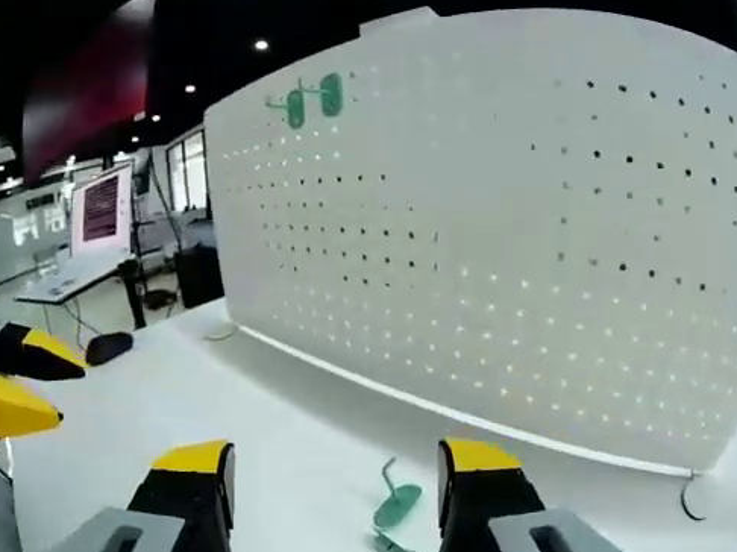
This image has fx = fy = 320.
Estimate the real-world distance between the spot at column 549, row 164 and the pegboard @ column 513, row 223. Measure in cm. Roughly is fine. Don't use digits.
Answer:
five centimetres
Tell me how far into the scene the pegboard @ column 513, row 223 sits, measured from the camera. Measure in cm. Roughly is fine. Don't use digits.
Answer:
twenty-two centimetres
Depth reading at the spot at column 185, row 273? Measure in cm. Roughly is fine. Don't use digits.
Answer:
two hundred forty-two centimetres
